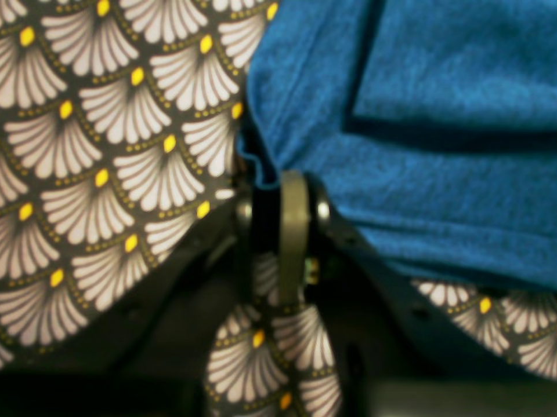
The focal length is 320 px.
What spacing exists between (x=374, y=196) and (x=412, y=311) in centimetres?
6.3

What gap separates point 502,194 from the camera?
0.124 metres

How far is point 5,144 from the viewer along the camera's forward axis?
0.112 m

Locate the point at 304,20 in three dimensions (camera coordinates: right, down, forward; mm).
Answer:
(10, -71, 120)

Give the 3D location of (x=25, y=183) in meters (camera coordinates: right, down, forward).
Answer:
(-0.093, -0.009, 0.113)

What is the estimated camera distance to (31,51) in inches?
4.45

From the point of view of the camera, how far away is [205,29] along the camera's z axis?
4.70 inches

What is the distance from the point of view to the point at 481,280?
123 millimetres

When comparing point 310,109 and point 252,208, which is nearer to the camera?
point 252,208

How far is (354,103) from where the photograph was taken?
122mm

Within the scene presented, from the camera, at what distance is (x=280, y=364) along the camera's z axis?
12.3 cm

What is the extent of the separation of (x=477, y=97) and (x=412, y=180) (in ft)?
0.132

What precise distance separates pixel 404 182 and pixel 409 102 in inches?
1.18

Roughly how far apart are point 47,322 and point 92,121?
7.7 centimetres

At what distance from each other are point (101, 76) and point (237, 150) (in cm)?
5.7

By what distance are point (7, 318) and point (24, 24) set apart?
108mm

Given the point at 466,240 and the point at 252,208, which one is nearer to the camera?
the point at 252,208

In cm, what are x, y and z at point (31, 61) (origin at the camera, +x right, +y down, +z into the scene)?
(-9.0, -5.4, 11.3)

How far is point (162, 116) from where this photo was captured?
119 mm

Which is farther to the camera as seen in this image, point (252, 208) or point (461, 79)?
point (461, 79)

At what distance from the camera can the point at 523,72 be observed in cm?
12.6
